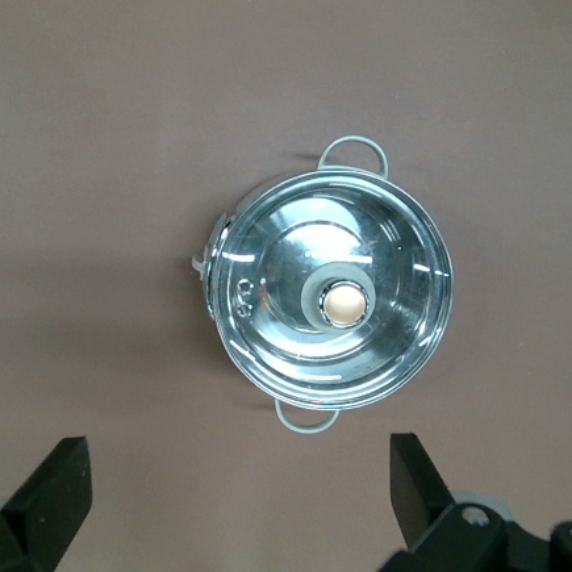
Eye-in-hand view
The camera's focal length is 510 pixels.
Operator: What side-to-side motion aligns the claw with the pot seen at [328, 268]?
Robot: 6cm right to line up with the pot seen at [328, 268].
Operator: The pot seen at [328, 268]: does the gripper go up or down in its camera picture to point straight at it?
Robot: The gripper should go up.
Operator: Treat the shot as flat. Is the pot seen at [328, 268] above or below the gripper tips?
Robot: The pot seen at [328, 268] appears above the gripper tips in the shot.
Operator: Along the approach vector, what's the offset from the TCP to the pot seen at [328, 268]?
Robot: 31cm ahead.
